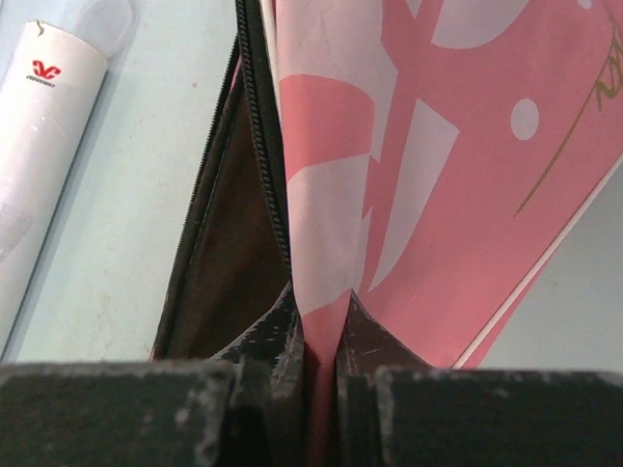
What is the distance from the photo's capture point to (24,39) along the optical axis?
35.5 centimetres

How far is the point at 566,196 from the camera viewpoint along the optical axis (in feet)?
0.656

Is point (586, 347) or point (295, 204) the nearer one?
point (295, 204)

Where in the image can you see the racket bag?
(460, 140)

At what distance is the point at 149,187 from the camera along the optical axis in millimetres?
362

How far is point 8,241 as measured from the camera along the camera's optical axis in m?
0.366

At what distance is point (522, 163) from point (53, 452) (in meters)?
0.185

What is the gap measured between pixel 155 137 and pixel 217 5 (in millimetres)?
126

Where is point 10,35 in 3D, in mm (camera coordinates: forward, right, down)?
(476, -318, -209)

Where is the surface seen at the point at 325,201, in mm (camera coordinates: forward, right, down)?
(100, 3, -7)

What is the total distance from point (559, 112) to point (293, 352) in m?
0.165

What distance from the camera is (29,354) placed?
1.195 feet

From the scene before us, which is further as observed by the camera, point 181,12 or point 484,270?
point 181,12

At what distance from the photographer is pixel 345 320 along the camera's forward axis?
0.339 feet

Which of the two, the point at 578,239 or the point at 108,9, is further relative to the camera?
the point at 108,9

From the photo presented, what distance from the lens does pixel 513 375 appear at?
0.112 feet

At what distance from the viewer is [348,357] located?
0.272 ft
